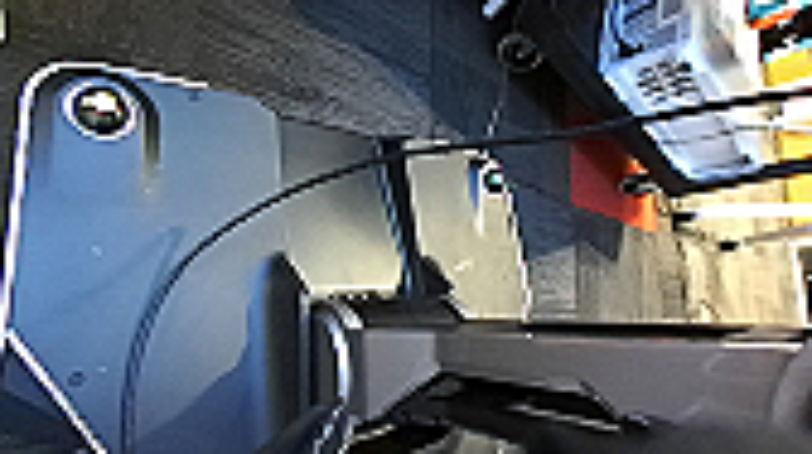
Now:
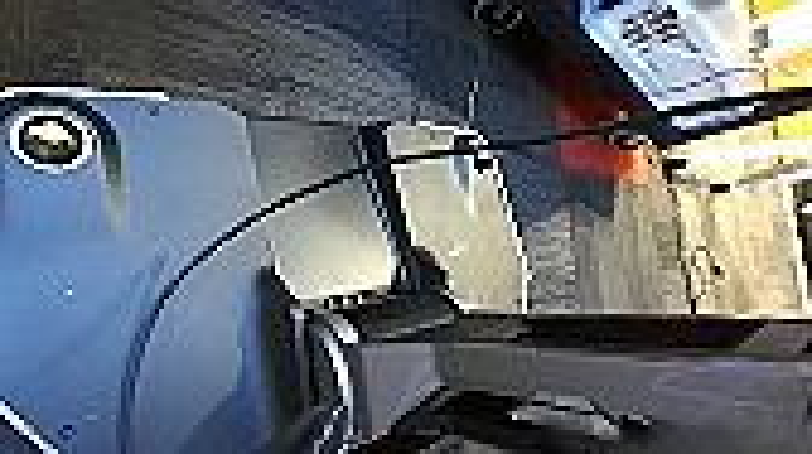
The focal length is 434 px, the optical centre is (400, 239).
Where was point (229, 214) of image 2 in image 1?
[251, 200]
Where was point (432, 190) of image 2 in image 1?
[443, 206]
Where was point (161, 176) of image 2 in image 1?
[193, 156]
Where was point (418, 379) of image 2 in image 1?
[417, 364]
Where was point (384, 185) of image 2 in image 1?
[398, 196]
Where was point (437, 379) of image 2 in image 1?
[436, 364]
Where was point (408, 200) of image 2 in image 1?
[420, 212]
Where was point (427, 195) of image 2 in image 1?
[439, 210]
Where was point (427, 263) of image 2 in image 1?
[432, 271]
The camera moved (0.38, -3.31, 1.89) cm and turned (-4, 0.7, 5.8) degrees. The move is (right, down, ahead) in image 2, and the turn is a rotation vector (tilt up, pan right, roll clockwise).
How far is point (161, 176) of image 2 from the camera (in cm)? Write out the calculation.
Match in image 1: (193, 156)
Lens distortion: small
With the camera's turn undone = (193, 156) rotated by (4, -0.7, -5.8) degrees = (174, 146)
Disparity in y = 146 - 176 = -30 px
Pixels from centre = 146 - 239 = -93 px
Depth = (focal length * move down - pixels from centre * move ahead) / disparity = (434 * (-3.31) - (-93) * 1.89) / (-30) = (-1436.54 - (-175.77)) / (-30) = -1260.77 / (-30) = 42.0 cm
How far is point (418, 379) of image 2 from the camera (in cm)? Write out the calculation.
Match in image 1: (417, 364)
Lens distortion: small
With the camera's turn undone = (417, 364) rotated by (4, -0.7, -5.8) degrees = (422, 330)
Disparity in y = 330 - 379 = -49 px
Pixels from centre = 330 - 239 = 91 px
Depth = (focal length * move down - pixels from centre * move ahead) / disparity = (434 * (-3.31) - 91 * 1.89) / (-49) = (-1436.54 - 171.99) / (-49) = -1608.53 / (-49) = 32.8 cm
